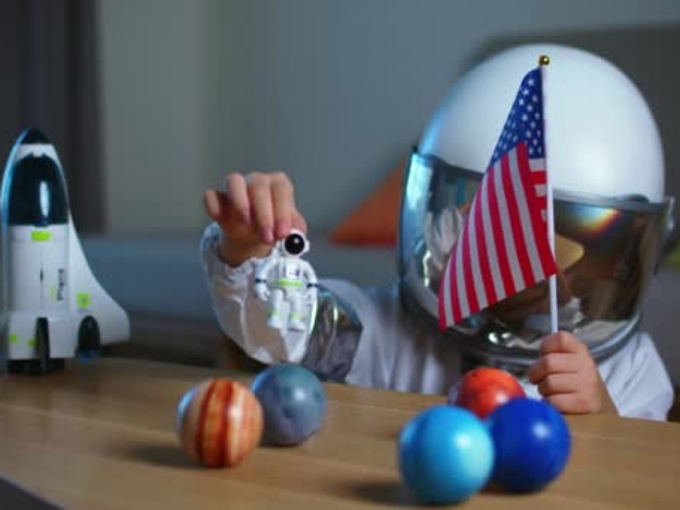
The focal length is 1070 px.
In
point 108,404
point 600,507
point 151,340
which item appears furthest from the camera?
point 151,340

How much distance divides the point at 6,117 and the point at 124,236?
1.47 ft

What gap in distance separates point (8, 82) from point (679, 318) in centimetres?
181

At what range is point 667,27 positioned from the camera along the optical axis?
8.68ft

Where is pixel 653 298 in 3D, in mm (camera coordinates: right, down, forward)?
(556, 78, 1913)

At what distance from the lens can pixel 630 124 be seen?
1.25 metres

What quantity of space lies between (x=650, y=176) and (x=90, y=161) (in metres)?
2.09

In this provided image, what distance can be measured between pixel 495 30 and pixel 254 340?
7.00 ft

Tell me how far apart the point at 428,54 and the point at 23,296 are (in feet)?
7.21

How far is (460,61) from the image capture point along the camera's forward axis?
3.07 m

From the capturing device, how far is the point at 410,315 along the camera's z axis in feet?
4.32

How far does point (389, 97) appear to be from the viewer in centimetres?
321

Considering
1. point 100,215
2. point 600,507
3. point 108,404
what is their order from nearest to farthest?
1. point 600,507
2. point 108,404
3. point 100,215

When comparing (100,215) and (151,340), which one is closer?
(151,340)

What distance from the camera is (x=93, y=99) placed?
3.02 meters

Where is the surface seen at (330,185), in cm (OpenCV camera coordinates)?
(-3, -22, 333)

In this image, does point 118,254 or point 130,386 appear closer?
point 130,386

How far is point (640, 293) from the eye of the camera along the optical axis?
1.26 metres

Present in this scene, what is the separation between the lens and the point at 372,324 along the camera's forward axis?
1325 mm

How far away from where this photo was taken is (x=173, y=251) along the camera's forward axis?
251 cm

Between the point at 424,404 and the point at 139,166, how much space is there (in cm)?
263

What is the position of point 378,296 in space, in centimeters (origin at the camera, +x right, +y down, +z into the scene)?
(5, 5, 137)

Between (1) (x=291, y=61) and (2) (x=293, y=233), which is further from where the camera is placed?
(1) (x=291, y=61)
